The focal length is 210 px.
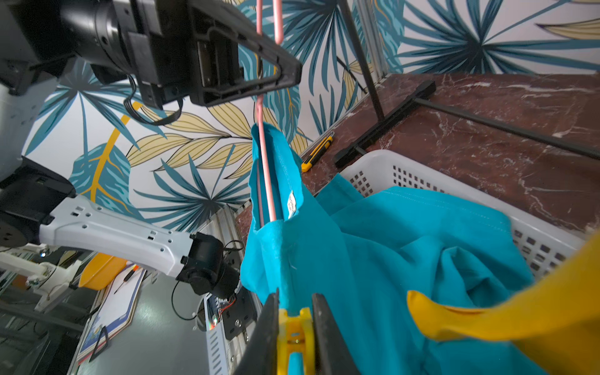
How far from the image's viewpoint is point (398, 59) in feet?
2.318

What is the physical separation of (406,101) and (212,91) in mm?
536

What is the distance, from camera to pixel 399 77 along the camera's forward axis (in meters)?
0.691

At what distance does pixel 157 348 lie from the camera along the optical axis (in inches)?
18.95

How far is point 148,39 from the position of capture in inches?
5.09

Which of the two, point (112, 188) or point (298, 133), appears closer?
point (112, 188)

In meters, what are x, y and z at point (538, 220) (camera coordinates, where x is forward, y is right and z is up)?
(0.205, 0.239, -0.033)

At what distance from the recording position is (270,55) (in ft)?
0.495

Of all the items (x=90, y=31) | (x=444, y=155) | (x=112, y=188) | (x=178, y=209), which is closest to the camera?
(x=90, y=31)

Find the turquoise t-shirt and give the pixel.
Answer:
(389, 244)

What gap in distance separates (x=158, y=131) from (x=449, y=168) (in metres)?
0.697

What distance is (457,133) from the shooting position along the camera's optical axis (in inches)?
17.42

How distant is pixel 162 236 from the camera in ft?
1.215

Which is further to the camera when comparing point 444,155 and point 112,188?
point 112,188

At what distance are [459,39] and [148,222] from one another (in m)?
0.989

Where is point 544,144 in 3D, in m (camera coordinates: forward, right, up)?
(0.344, 0.408, 0.061)

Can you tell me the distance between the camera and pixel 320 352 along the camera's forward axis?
6.7cm

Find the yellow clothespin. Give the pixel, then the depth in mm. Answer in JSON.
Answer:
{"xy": [295, 331], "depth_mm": 80}

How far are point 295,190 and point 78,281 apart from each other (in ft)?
4.177
